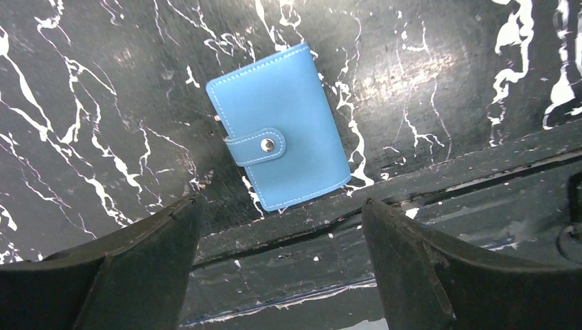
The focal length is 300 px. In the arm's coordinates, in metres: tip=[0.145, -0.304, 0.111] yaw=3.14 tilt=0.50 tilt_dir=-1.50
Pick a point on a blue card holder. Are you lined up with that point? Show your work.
Blue card holder: pixel (268, 96)
Going straight down, the gripper lands at: (286, 157)
Error right in the image ≈ -0.012 m
Error up in the image ≈ 0.042 m
Image right, in the arm's axes = (cos(yaw), sin(yaw)) = (cos(3.14), sin(3.14)) = (-1.000, 0.002)
Image up, in the arm's axes = (-sin(yaw), cos(yaw)) = (-0.002, -1.000)
Move = error right × image right + error up × image up = -0.012 × (-1.000, 0.002) + 0.042 × (-0.002, -1.000) = (0.012, -0.042) m
New position = tip + move = (0.145, -0.304) + (0.012, -0.042) = (0.157, -0.346) m
Distance to move = √(0.012² + (-0.042)²) = 0.044 m
Lined up (within 0.02 m)? 0.044 ≥ 0.02, so no
